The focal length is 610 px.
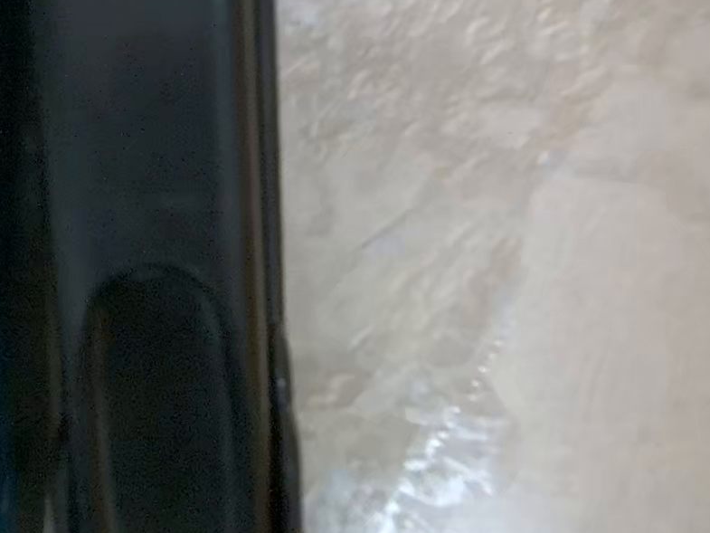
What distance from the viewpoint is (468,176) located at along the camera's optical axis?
0.094 m

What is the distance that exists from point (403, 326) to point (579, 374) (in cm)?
2.7

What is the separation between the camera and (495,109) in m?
0.094

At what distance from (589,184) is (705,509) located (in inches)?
1.96

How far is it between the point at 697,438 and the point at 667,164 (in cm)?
3.9

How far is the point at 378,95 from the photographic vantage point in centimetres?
9.0

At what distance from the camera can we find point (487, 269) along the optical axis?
0.314 feet

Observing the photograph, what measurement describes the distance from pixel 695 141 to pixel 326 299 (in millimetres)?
56

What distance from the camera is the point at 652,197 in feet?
0.327

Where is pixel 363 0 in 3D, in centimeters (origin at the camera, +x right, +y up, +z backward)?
(0.0, 3.5, -8.8)

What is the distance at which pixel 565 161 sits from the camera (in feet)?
0.317

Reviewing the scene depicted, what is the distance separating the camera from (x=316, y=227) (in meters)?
0.090

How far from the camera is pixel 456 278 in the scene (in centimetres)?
9.5

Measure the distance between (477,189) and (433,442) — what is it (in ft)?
0.117

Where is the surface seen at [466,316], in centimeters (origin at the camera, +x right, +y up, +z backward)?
(1.5, -0.7, -9.6)

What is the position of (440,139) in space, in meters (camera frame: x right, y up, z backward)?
(0.011, 0.017, -0.092)

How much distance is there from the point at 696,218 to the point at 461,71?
1.55 inches

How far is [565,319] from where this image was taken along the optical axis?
99mm
